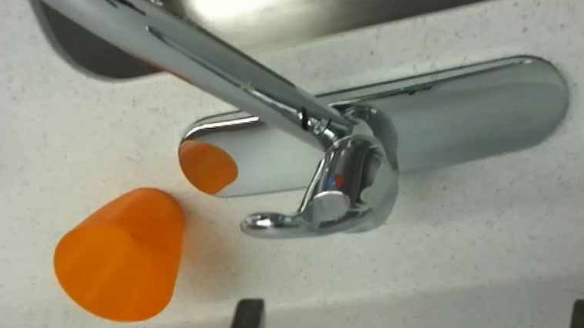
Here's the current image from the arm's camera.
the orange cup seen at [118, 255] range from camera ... 16.3 inches.
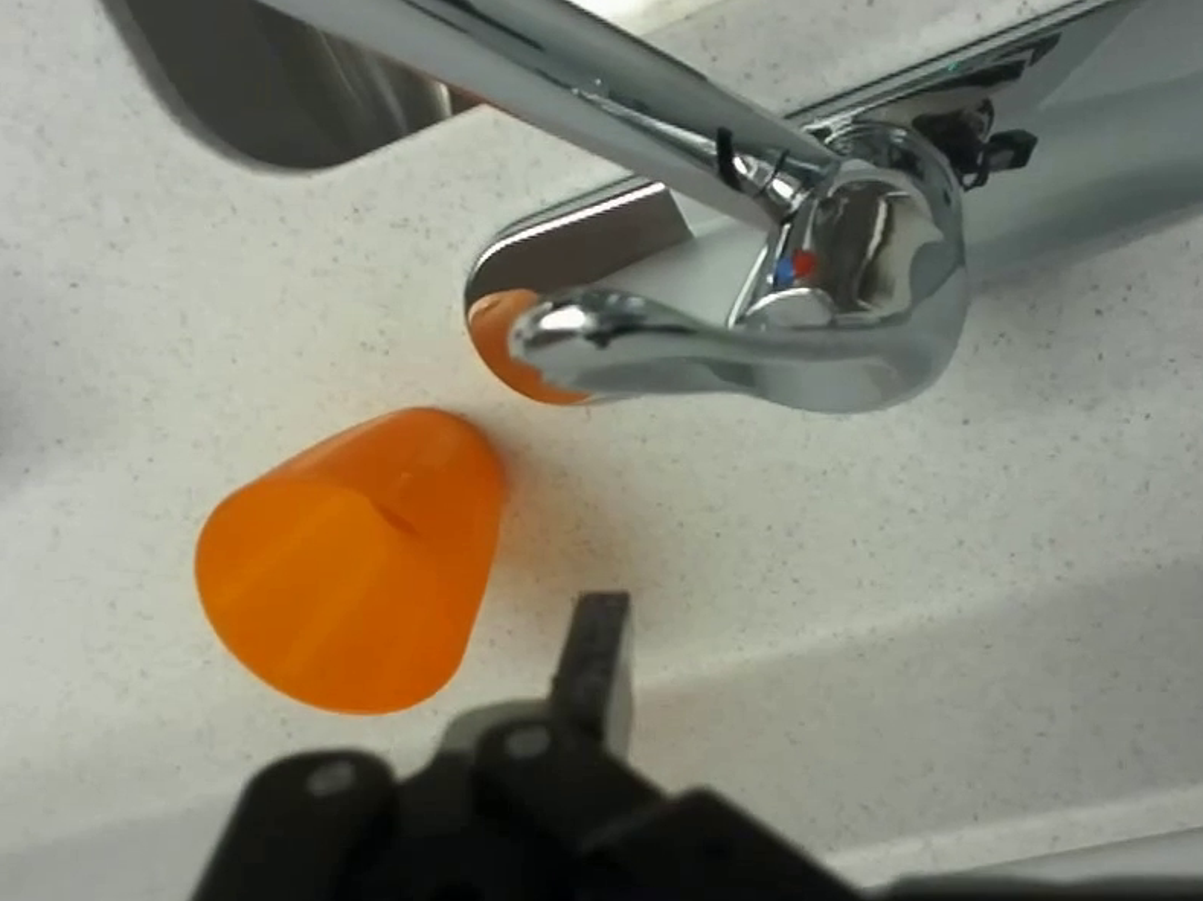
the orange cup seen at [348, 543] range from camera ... 14.1 inches.
